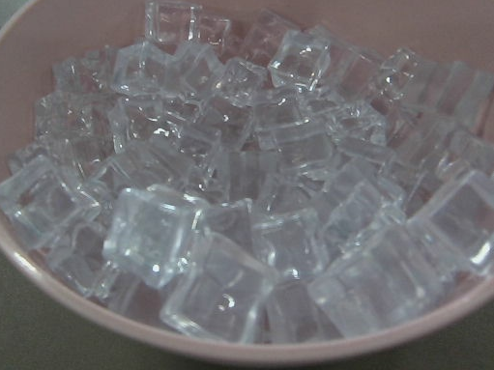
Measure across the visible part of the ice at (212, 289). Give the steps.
Actual size ≈ 2.4 cm
Edges: (184, 274), (260, 315)
Size in the image = √((260 − 184)² + (315 − 274)²) = 86 px
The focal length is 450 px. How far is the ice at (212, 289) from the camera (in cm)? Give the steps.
Distance = focal length × actual size ÷ size in the image = 450 × 2.4 ÷ 86 = 12.6 cm
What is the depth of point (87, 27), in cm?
21.1
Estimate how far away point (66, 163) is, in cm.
17.8
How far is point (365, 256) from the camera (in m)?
0.134
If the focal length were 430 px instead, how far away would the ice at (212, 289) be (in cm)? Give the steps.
Distance = focal length × actual size ÷ size in the image = 430 × 2.4 ÷ 86 = 12.0 cm
